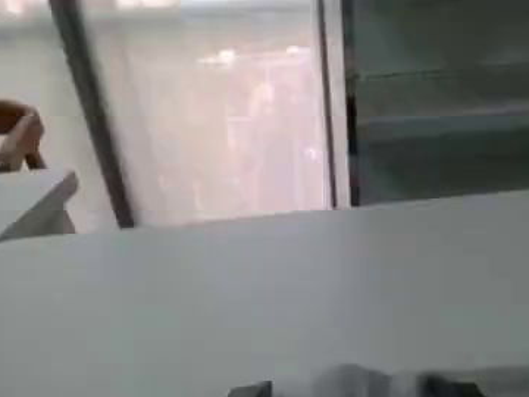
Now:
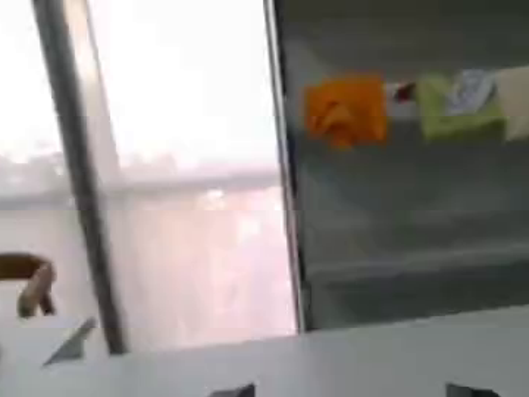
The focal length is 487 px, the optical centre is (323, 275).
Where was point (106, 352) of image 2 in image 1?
[115, 221]
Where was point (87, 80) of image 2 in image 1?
out of view
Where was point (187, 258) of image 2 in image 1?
[200, 112]
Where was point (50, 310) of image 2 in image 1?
[42, 171]
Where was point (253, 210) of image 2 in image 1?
[278, 53]
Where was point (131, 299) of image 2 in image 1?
[138, 161]
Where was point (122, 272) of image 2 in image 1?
[125, 129]
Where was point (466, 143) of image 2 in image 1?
out of view
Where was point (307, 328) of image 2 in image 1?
[352, 198]
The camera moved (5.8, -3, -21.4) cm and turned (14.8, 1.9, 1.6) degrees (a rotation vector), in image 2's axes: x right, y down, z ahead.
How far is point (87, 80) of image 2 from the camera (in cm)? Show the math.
Same point in image 1: out of view, so can't triangulate
Depth ≈ 157.1 cm
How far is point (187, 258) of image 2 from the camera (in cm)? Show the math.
Same point in image 1: (200, 112)
Lens distortion: small
Without the rotation = (200, 112) rotated by (-14.8, -1.9, -1.6) degrees = (186, 246)
Disparity in y = 246 - 258 = -12 px
Pixels from centre = 246 - 275 = -29 px
Depth = (focal length * move down - pixels from centre * move ahead) / disparity = (487 * (-3) - (-29) * (-21.4)) / (-12) = (-1461 - 620.6) / (-12) = -2081.6 / (-12) = 173.5 cm
